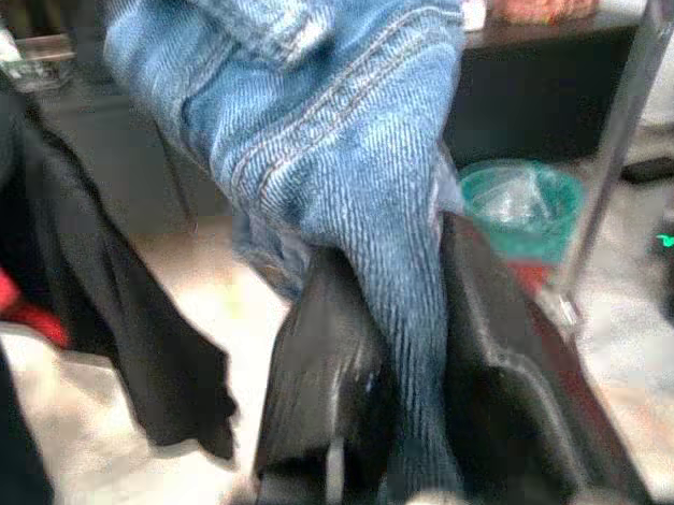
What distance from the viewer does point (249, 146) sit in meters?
0.088

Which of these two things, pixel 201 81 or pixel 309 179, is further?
pixel 201 81

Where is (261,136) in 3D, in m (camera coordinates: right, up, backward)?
(-0.015, 0.024, -0.088)

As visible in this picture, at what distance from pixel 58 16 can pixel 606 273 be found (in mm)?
1299

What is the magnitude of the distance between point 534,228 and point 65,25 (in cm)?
100.3

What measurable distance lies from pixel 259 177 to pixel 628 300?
42.95 inches

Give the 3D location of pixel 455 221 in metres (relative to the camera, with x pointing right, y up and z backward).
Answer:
(0.021, 0.005, -0.076)

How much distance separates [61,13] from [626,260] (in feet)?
4.418

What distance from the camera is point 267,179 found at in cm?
8.2

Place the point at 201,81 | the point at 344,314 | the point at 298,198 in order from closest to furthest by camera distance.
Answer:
the point at 344,314
the point at 298,198
the point at 201,81

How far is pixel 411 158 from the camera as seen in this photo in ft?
0.245

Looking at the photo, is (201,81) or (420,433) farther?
(201,81)

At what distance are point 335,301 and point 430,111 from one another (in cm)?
4.5

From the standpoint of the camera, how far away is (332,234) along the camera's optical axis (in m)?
0.069

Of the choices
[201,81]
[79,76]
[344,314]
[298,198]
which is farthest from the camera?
[79,76]

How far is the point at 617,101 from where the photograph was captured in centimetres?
40.3

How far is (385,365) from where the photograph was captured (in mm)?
58

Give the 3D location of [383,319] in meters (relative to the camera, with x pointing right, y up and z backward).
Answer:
(0.006, -0.009, -0.061)

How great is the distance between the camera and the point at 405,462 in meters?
0.065

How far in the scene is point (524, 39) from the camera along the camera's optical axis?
0.884 meters

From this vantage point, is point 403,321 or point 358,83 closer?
point 403,321

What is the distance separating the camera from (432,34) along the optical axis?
0.091m

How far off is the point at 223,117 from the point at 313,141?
0.026 m
